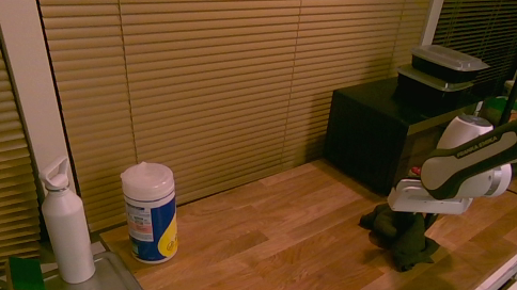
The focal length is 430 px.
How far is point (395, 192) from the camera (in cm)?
98.5
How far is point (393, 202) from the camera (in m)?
0.989
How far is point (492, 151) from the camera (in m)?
0.703
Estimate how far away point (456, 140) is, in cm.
87.3
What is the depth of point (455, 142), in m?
0.875
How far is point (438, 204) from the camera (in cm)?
100.1
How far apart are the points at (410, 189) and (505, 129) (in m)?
0.297
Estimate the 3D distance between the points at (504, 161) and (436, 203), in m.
0.313
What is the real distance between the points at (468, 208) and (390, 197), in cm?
19.2
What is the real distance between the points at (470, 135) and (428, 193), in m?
0.149
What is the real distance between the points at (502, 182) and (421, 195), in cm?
19.1
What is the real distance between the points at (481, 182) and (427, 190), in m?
0.096
